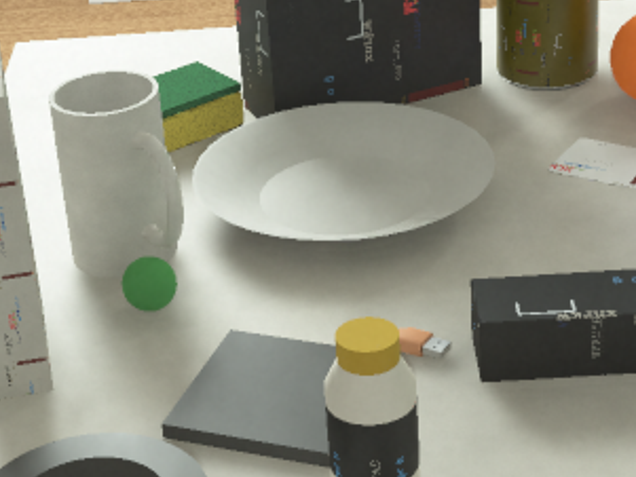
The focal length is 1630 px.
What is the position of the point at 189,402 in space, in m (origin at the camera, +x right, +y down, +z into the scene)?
(-0.068, 0.086, 0.864)

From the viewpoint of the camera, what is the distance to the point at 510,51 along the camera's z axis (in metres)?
1.19

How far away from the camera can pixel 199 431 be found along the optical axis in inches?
33.13

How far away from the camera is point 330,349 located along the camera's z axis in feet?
2.95

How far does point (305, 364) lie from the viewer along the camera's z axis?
0.89 m

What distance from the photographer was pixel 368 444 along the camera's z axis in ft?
2.52

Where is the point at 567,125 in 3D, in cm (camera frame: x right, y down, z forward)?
(17.3, -7.9, 114.3)

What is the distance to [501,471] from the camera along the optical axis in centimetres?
81.2

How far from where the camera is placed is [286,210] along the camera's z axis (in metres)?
1.05

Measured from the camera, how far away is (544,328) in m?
0.86

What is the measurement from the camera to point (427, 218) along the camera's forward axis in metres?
1.01
